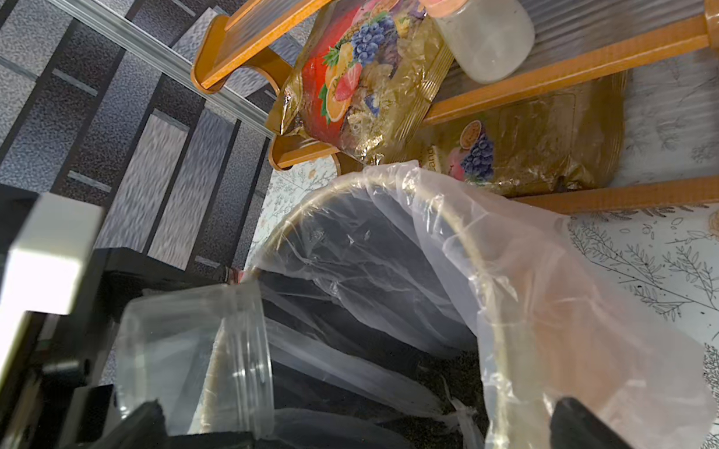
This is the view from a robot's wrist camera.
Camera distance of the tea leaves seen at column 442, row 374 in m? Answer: approximately 0.424 metres
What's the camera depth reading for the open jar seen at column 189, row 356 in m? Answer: approximately 0.167 metres
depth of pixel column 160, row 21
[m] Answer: approximately 0.726 metres
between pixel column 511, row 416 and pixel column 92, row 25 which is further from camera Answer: pixel column 92, row 25
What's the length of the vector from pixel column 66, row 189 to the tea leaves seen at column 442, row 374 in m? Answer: approximately 0.694 metres
